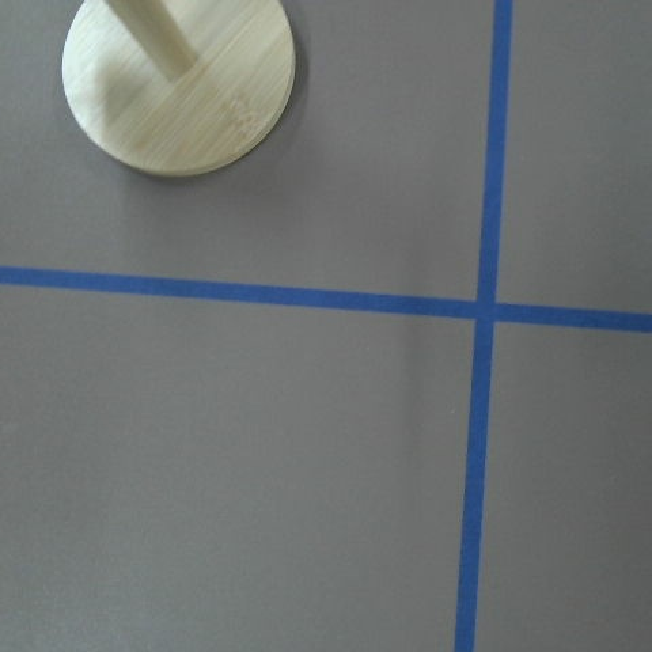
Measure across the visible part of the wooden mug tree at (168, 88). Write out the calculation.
Actual size ~ 12.8 cm
Edges: (64, 88), (291, 88)
Size in pixels = 291 - 64 = 227 px
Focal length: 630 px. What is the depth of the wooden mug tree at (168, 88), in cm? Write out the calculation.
Distance from the camera = focal length * actual size / size in pixels = 630 * 12.8 / 227 = 35.5 cm
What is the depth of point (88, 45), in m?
0.352
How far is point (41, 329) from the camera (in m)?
0.352
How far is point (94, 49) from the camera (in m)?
0.351
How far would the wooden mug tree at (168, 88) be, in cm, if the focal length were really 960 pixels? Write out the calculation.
Distance from the camera = focal length * actual size / size in pixels = 960 * 12.8 / 227 = 54.1 cm
